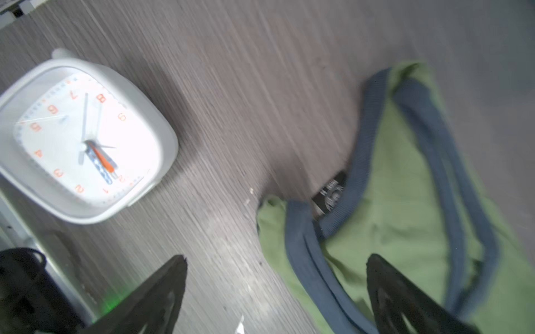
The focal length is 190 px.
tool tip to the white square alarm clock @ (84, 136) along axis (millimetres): 63
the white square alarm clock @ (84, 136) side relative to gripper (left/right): left
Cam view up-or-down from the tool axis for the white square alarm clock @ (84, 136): up
